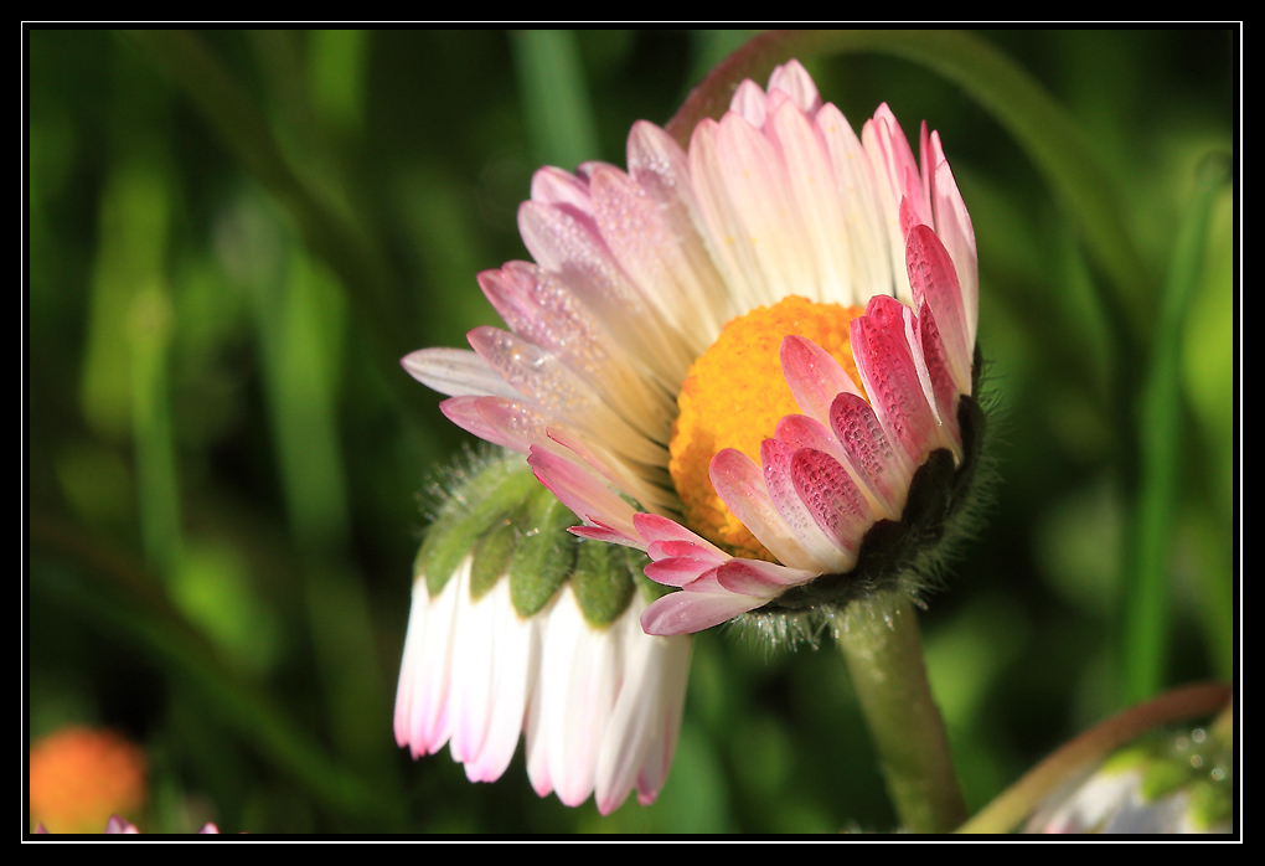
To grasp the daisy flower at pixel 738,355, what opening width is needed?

0.016 m

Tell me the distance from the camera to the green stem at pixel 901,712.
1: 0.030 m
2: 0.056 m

2: 0.056 m

